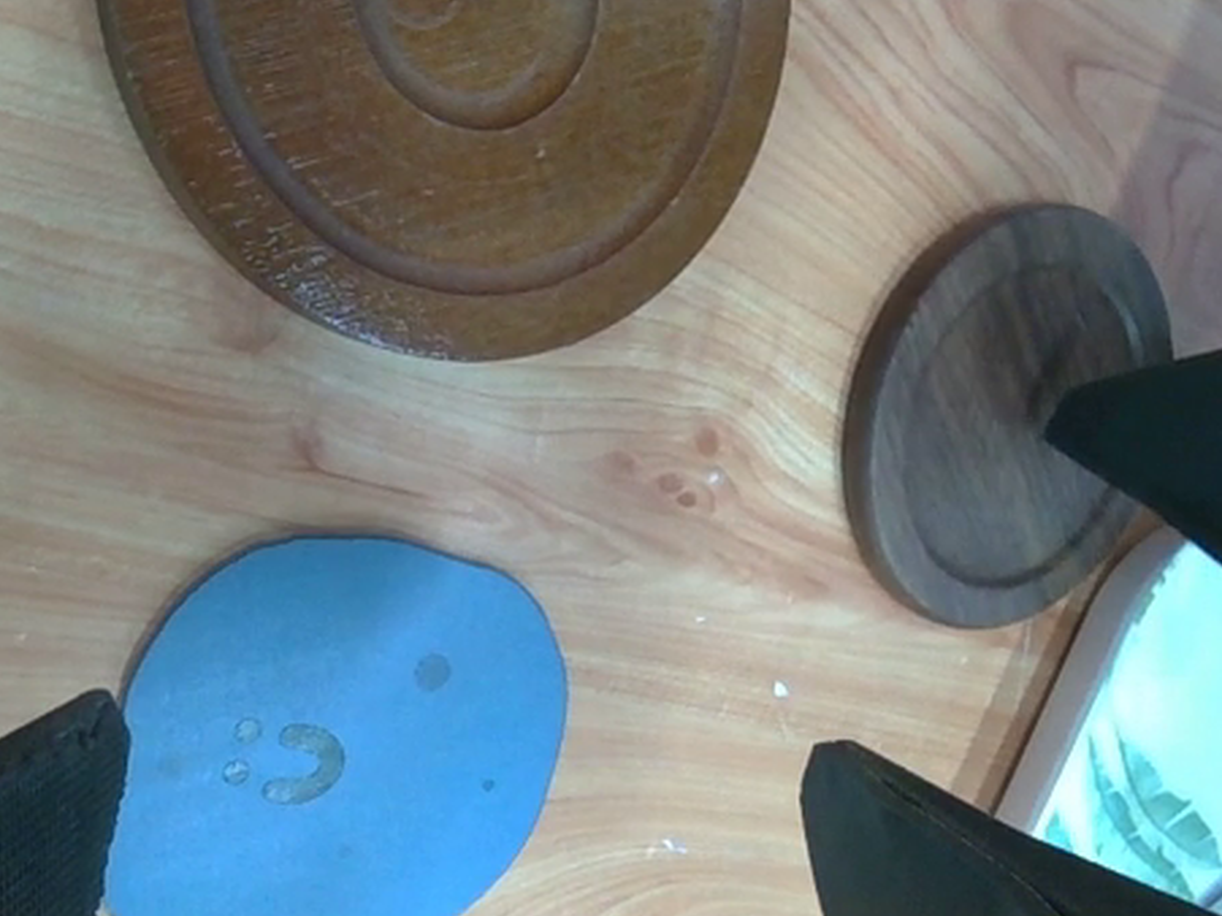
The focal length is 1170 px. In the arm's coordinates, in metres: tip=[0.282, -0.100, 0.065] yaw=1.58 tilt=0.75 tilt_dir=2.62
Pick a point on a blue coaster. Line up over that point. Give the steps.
Blue coaster: at (348, 689)
Where the gripper would land: (325, 639)
Gap right in the picture ~ 0.004 m
Gap up in the picture ~ -0.009 m
Picture right, in the arm's axes = (cos(yaw), sin(yaw)) = (cos(1.58), sin(1.58)) = (-0.009, 1.000)
Picture up, in the arm's axes = (-sin(yaw), cos(yaw)) = (-1.000, -0.009)
Move = gap right * picture right + gap up * picture up = 0.004 * (-0.009, 1.000) + (-0.009) * (-1.000, -0.009) = (0.009, 0.004) m
Target = tip + move = (0.282, -0.100) + (0.009, 0.004) = (0.291, -0.096) m
Distance to move = sqrt(0.009**2 + 0.004**2) = 0.010 m
Lined up before the move (within 0.02 m)? 0.010 < 0.02, so yes
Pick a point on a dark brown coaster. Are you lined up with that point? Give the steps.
Dark brown coaster: at (451, 120)
Where the gripper would land: (325, 639)
Gap right in the picture ~ 0.018 m
Gap up in the picture ~ 0.083 m
Picture right, in the arm's axes = (cos(yaw), sin(yaw)) = (cos(1.58), sin(1.58)) = (-0.009, 1.000)
Picture up, in the arm's axes = (-sin(yaw), cos(yaw)) = (-1.000, -0.009)
Move = gap right * picture right + gap up * picture up = 0.018 * (-0.009, 1.000) + 0.083 * (-1.000, -0.009) = (-0.083, 0.017) m
Target = tip + move = (0.282, -0.100) + (-0.083, 0.017) = (0.199, -0.083) m
Distance to move = sqrt((-0.083)**2 + 0.017**2) = 0.085 m
Lined up (within 0.02 m)? 0.085 >= 0.02, so no
